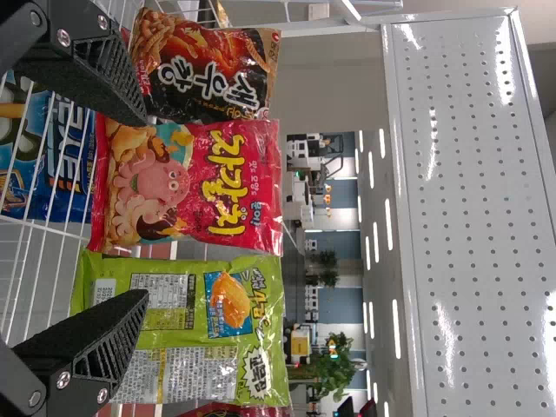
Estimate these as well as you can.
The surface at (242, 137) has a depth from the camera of 41.7 centimetres.
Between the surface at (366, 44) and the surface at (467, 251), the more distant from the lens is the surface at (366, 44).
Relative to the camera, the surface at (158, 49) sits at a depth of 42.5 centimetres.
